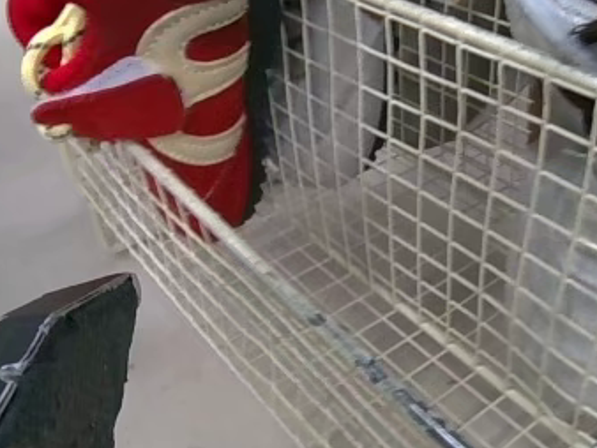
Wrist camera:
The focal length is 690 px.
| depth to point (537, 25) | 14.4 cm |
| farther item, point (430, 341) vs point (36, 16) | point (430, 341) |
| range to point (219, 182) | 23.1 cm |
| point (110, 7) z-depth | 17.5 cm |
| nearer to lens (point (357, 350) / point (235, 0)) | point (357, 350) |
